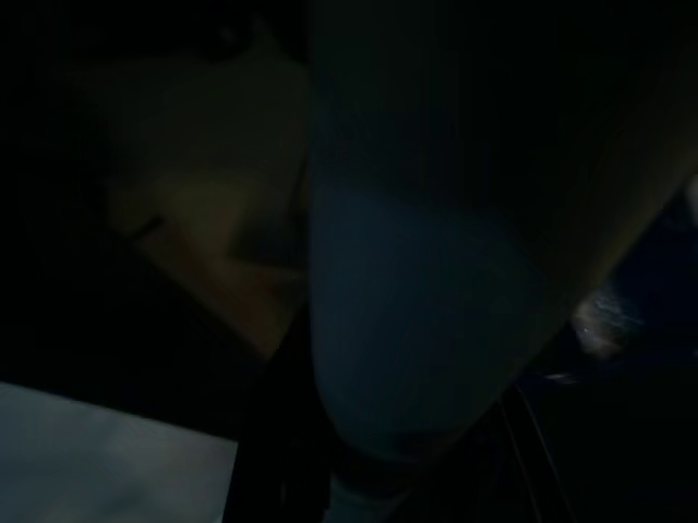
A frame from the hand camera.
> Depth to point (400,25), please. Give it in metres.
0.046
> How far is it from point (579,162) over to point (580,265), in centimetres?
1.6
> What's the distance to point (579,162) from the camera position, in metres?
0.050
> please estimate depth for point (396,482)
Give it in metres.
0.076
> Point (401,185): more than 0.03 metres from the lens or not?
yes
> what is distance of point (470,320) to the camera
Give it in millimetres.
63
